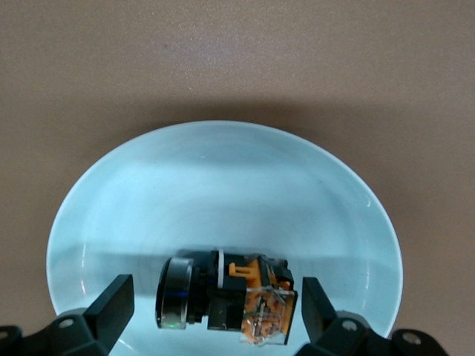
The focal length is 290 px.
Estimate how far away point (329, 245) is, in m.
0.158
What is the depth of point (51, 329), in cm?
10.2
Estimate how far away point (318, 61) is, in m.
0.132
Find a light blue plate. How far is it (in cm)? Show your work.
Position in the image: (233, 187)
Endpoints: (50, 238), (396, 238)
Span in the image = 396 - 50 = 346 px
Physical span ≈ 16.9 cm
Distance = focal length * physical span / span in the image = 290 * 16.9 / 346 = 14.2 cm
